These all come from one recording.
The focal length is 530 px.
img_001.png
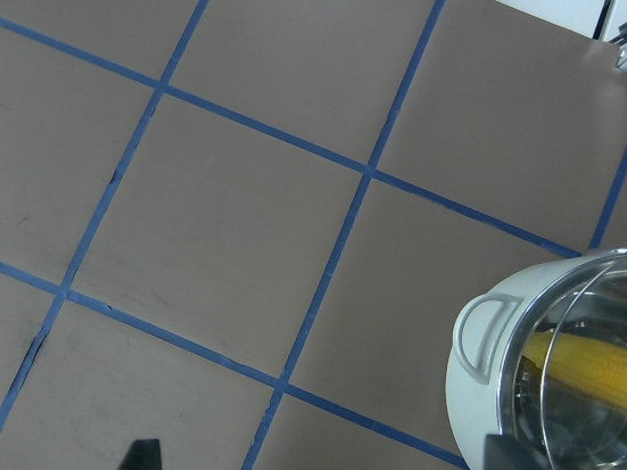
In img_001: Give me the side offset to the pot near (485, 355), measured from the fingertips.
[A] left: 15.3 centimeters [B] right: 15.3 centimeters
[B] right: 15.3 centimeters
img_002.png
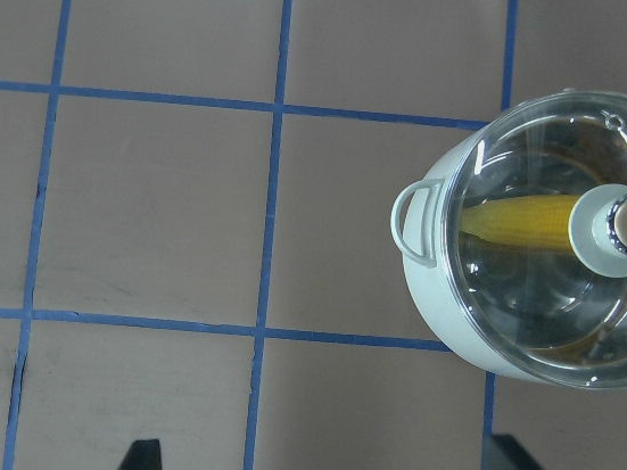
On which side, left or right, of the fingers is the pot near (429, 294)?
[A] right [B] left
[A] right
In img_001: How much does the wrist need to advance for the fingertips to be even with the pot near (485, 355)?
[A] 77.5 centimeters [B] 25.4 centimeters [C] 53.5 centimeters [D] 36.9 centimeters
[B] 25.4 centimeters
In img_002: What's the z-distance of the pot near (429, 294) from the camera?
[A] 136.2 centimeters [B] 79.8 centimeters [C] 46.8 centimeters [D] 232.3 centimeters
[C] 46.8 centimeters
